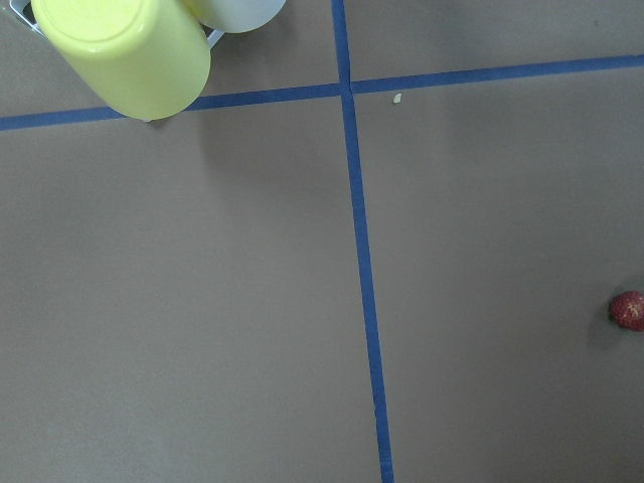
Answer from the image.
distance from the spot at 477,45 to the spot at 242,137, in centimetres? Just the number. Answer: 19.9
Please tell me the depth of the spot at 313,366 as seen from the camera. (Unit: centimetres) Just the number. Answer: 37.5
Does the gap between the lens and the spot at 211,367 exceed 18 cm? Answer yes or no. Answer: Yes
